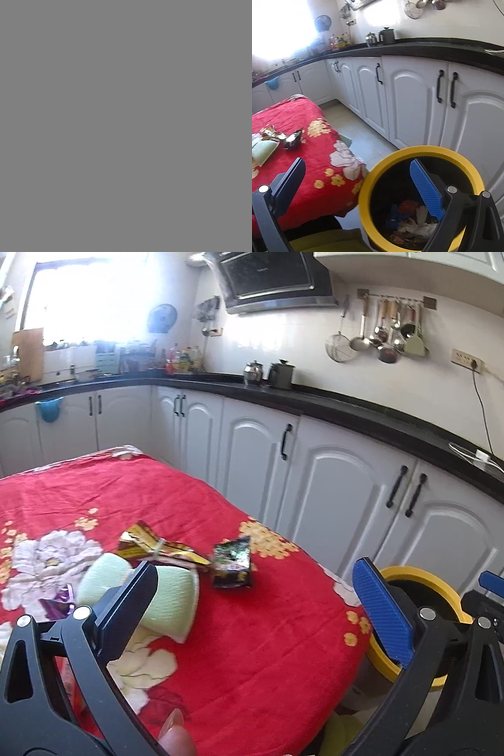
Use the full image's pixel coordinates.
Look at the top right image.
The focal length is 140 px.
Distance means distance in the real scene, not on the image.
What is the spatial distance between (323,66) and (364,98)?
937mm

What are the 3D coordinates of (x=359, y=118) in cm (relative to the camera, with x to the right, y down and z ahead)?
(-20.0, -7.8, 146.1)

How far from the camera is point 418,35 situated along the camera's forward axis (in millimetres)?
949

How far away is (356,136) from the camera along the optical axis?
48.28 inches

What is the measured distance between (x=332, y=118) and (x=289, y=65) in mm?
1106

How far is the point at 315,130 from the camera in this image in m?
0.339

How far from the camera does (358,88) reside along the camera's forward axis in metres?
1.078

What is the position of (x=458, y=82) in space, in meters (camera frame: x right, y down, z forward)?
(0.267, -0.137, 0.380)

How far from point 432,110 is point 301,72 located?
1.570 meters

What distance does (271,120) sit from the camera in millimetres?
460

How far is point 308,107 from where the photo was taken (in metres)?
0.477

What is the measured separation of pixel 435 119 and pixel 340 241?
1.748 ft

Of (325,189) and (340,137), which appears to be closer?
(325,189)

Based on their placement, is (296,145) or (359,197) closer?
(359,197)

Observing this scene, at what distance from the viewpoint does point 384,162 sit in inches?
12.55

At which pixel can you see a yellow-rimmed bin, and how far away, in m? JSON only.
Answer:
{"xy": [470, 166], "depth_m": 0.260}

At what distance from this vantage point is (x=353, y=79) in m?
1.096
